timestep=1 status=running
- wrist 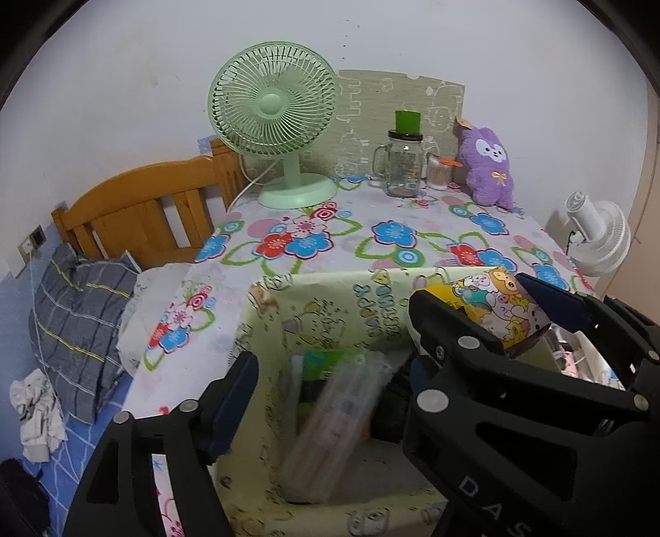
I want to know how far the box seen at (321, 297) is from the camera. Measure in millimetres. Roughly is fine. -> 181mm
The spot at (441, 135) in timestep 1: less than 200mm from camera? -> No
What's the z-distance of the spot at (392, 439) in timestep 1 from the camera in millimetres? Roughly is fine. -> 150mm
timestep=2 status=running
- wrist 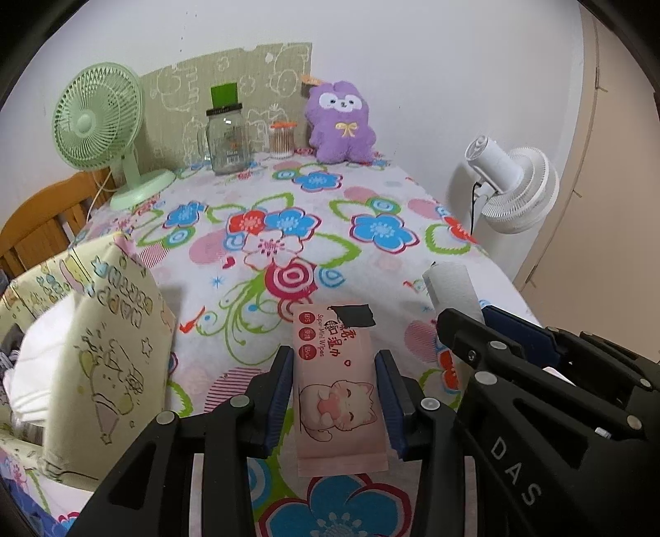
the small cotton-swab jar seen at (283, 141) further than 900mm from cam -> No
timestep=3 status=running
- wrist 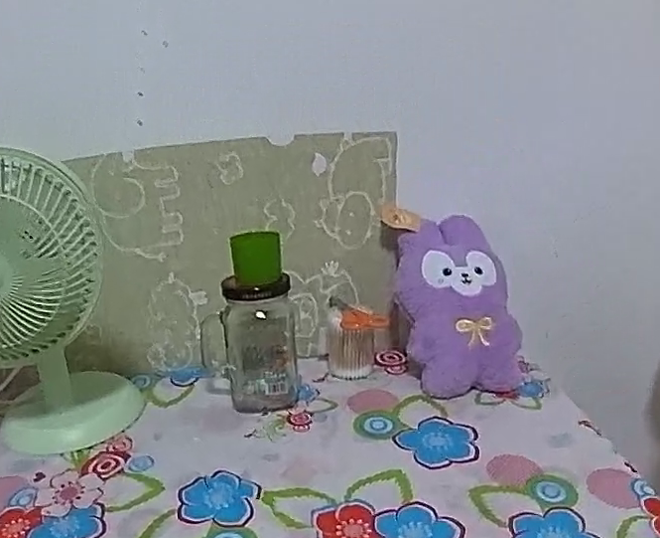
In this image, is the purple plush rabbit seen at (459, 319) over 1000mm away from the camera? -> No
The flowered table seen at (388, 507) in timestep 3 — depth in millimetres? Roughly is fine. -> 480mm
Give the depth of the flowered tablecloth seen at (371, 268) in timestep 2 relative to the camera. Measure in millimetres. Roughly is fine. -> 244mm
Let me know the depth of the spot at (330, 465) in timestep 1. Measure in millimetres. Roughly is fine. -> 120mm
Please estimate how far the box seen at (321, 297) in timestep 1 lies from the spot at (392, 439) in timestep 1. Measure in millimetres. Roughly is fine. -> 113mm
